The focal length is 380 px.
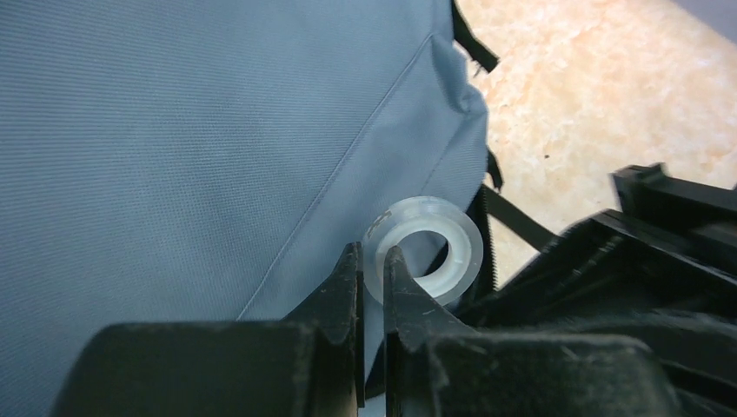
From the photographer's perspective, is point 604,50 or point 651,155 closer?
point 651,155

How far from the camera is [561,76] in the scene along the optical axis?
0.47 meters

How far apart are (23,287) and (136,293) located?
0.03m

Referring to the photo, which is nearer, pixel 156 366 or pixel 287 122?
pixel 156 366

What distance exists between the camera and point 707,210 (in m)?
0.12

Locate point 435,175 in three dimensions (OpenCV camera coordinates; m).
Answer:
(0.030, -0.016, 0.184)

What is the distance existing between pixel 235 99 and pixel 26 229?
0.08m

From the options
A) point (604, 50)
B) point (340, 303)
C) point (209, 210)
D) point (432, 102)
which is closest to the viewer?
point (340, 303)

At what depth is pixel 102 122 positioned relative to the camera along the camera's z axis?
112mm

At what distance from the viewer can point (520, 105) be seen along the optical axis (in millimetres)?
458

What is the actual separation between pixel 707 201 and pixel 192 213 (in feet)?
0.59

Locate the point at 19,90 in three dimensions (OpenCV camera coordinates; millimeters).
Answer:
(-92, -31, 97)

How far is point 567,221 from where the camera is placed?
1.346ft

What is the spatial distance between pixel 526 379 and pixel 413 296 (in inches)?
2.46

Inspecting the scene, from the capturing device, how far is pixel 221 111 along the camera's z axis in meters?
0.14

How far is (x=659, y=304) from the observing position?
126mm

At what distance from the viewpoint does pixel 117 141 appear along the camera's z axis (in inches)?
4.58
